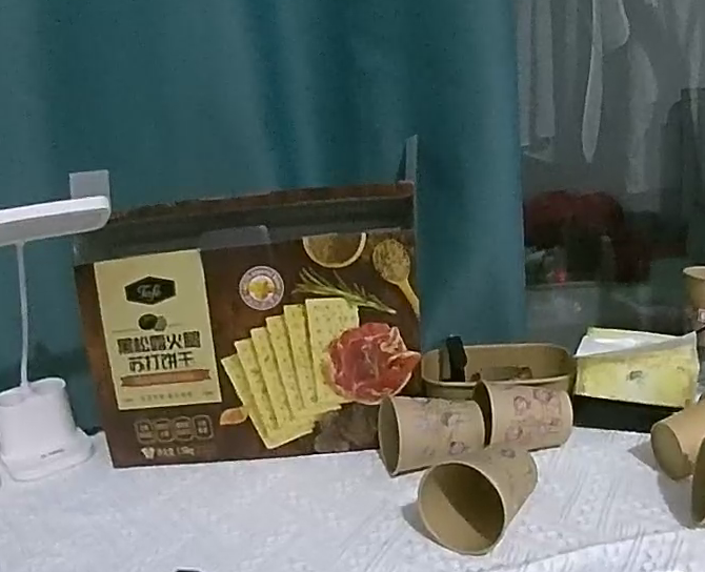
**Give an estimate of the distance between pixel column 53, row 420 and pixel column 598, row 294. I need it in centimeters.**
94.8 cm

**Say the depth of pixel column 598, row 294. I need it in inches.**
45.5 in

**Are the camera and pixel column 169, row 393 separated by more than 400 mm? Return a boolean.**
true

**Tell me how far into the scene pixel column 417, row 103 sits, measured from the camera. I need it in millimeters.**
669 mm

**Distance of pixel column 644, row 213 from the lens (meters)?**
1.272 m

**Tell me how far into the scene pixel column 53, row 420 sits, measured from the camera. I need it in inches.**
26.1 in

